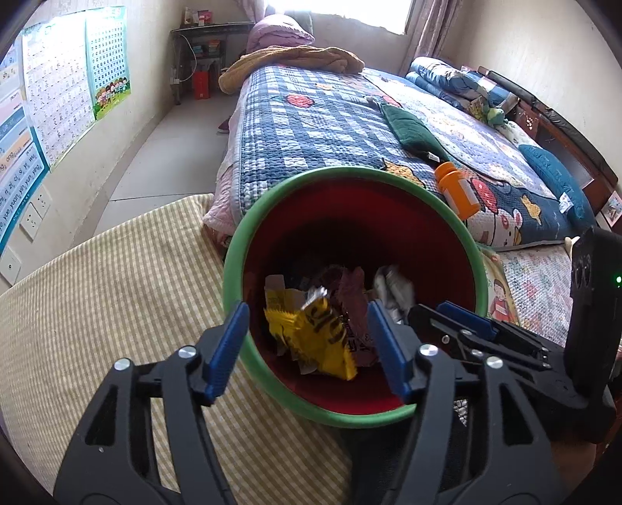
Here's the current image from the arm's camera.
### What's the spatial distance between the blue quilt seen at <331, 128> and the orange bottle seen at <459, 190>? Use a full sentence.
The Euclidean distance from the blue quilt seen at <331, 128> to the orange bottle seen at <459, 190> measures 29.9cm.

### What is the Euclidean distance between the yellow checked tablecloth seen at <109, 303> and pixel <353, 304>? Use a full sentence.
The segment joining the yellow checked tablecloth seen at <109, 303> and pixel <353, 304> has a length of 32.2cm.

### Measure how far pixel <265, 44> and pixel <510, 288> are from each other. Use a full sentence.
The real-world distance between pixel <265, 44> and pixel <510, 288> is approximately 196.2cm.

